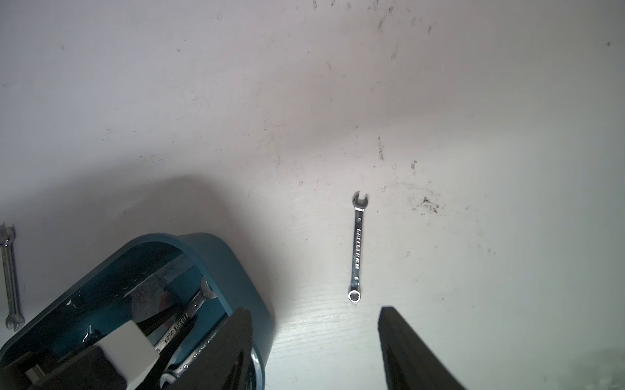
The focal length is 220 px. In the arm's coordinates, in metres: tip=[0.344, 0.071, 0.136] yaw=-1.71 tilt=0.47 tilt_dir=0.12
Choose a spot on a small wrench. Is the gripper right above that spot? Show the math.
Small wrench: at (359, 206)
Where the gripper would land: (331, 246)
Offset right in the picture ~ 0.027 m
Offset up in the picture ~ 0.038 m
Picture right, in the arm's axes = (cos(yaw), sin(yaw)) = (cos(-1.71), sin(-1.71)) = (-0.139, -0.990)
Picture up, in the arm's axes = (-sin(yaw), cos(yaw)) = (0.990, -0.139)
Move = offset right * picture right + offset up * picture up = 0.027 * (-0.139, -0.990) + 0.038 * (0.990, -0.139) = (0.034, -0.032) m
Goal = tip + move = (0.344, 0.071) + (0.034, -0.032) = (0.378, 0.039) m
Distance to move = sqrt(0.034**2 + (-0.032)**2) = 0.047 m
Lined up (within 0.02 m)? 0.047 >= 0.02, so no
